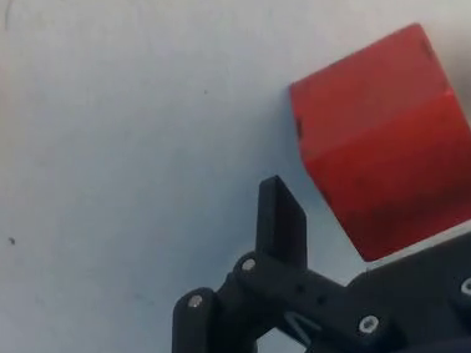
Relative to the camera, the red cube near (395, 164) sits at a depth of 23 centimeters.
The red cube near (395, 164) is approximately 5 centimeters in width.
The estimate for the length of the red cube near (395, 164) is 7 centimeters.
